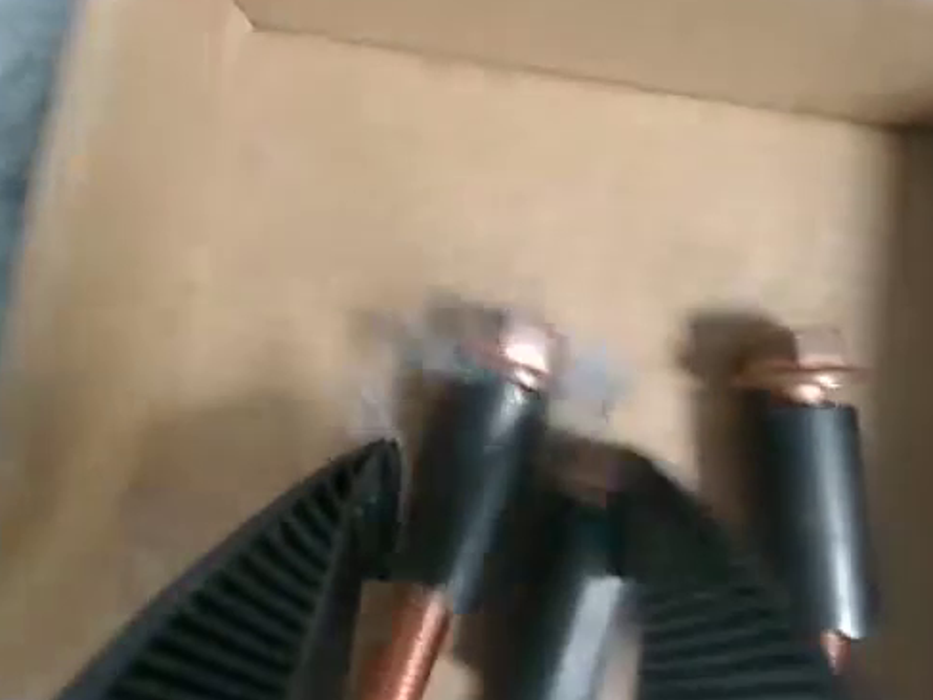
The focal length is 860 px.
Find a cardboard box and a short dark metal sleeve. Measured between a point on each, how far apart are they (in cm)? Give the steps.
Cardboard box: pixel (348, 98), depth ≈ 15.7 cm
Short dark metal sleeve: pixel (807, 479), depth ≈ 13.3 cm
Offset across the image ≈ 9.8 cm
Depth offset = 15.7 − 13.3 = 2.4 cm
Distance = √(offset across the image² + depth offset²) = √(9.8² + 2.4²) = 10.1 cm
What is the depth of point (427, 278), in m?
0.152
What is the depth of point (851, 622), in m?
0.129
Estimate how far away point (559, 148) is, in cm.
15.6
